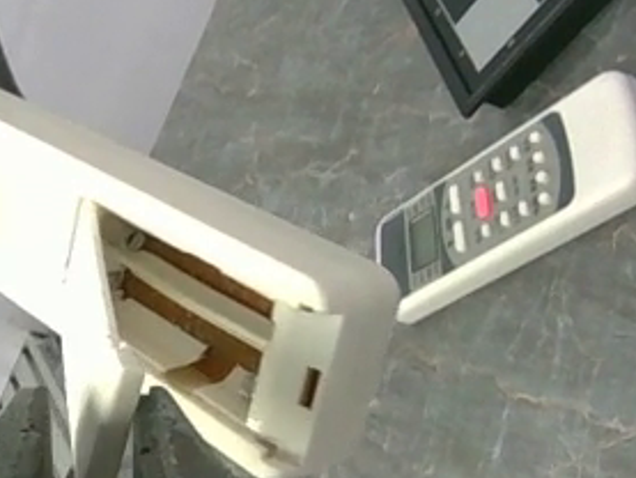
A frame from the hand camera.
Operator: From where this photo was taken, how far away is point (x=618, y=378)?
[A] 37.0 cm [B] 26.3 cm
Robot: A
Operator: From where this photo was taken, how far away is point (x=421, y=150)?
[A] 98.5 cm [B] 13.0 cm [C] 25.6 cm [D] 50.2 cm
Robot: D
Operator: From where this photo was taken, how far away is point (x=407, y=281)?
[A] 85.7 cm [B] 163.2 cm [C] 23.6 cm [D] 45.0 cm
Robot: D
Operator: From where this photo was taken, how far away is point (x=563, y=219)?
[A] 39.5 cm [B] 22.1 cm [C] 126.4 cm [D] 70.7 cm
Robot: A
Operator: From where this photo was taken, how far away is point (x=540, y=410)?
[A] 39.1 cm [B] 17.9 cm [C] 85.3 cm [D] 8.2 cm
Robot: A
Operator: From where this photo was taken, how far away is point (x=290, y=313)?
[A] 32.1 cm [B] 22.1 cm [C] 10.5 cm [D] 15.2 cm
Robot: D
